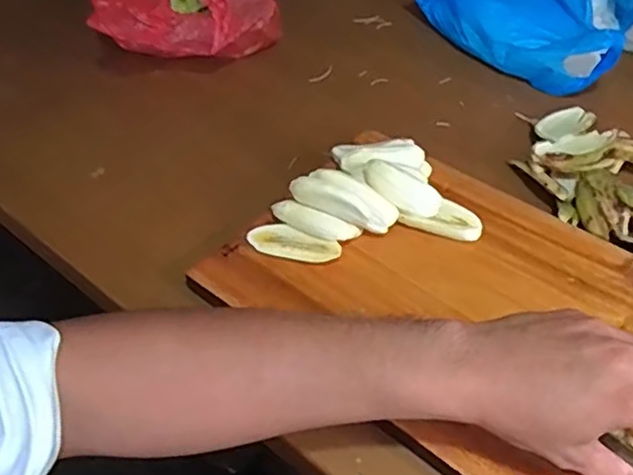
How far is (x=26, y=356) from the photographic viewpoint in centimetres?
36.0

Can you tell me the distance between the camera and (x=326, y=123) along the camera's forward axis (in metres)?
0.853

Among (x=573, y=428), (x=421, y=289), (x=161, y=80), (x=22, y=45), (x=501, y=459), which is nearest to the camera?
(x=573, y=428)

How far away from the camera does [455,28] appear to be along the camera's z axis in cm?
81.0

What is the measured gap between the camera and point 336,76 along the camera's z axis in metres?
0.807

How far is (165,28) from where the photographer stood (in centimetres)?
77.7

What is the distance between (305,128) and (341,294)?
1.174ft

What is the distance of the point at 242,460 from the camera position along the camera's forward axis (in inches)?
50.05

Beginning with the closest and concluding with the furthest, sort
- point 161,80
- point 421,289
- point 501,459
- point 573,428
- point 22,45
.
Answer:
point 573,428, point 501,459, point 421,289, point 161,80, point 22,45

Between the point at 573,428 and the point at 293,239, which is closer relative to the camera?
the point at 573,428

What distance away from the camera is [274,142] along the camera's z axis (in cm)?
86.7

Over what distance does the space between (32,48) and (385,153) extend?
2.915ft

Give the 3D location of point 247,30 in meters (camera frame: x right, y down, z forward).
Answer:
(-0.080, -0.244, 0.778)

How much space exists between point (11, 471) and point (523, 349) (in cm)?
27.5

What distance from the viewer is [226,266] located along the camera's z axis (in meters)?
0.579

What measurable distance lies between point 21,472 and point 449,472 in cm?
25.7

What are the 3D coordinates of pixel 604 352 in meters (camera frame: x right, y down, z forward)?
(0.163, 0.066, 0.361)

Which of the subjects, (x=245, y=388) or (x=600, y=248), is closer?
(x=245, y=388)

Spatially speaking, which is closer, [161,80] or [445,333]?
[445,333]

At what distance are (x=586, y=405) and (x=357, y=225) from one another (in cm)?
26.4

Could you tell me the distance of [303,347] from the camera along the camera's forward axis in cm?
38.8

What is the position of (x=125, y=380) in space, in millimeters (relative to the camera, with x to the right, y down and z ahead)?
(-103, 77, 373)

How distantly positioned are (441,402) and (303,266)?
22.1 cm
